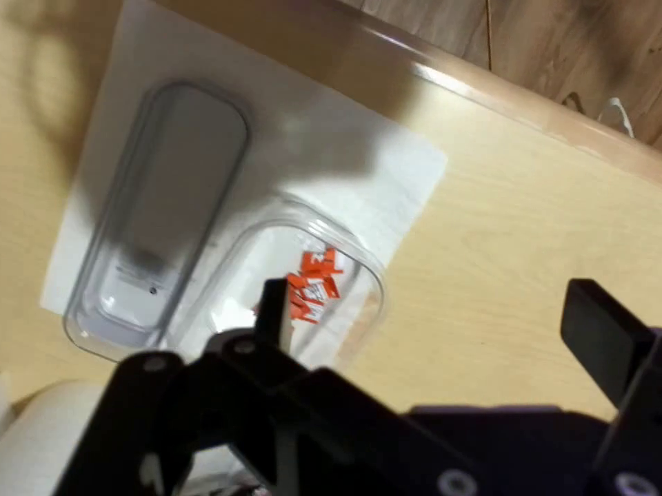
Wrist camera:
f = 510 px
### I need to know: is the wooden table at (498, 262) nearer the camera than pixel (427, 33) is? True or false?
True.

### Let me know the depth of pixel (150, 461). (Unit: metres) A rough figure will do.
0.08

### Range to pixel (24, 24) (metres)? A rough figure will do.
0.39

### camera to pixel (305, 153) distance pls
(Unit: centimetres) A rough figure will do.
42

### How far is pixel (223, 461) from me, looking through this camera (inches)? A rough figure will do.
20

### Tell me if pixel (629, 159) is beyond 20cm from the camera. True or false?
True.

